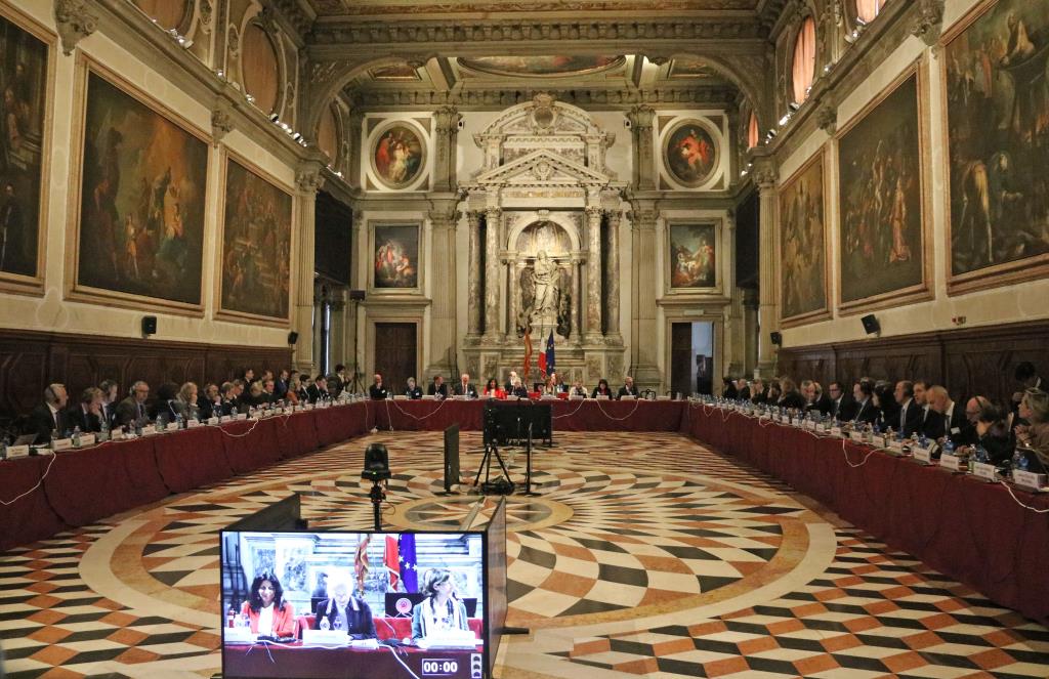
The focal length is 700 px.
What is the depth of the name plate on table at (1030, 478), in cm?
433.6
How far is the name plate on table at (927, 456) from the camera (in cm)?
575.4
